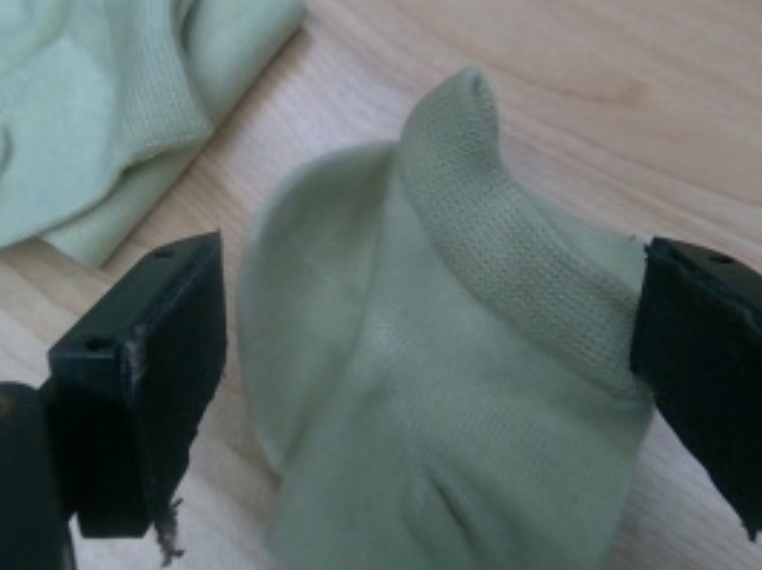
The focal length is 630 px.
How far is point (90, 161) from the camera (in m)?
0.130
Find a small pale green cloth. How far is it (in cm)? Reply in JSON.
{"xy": [81, 41], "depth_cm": 14.3}
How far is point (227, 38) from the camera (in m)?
0.141
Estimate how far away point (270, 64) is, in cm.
15.2
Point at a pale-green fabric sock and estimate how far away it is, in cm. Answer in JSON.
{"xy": [451, 408], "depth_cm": 9.7}
